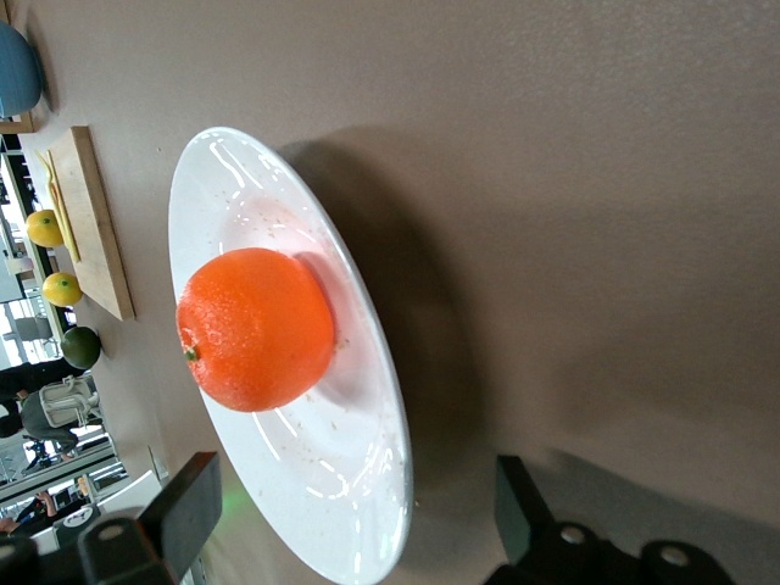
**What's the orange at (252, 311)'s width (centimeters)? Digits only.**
6.4

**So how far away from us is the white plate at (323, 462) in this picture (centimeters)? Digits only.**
25.5

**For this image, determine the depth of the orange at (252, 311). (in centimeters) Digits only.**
18.6

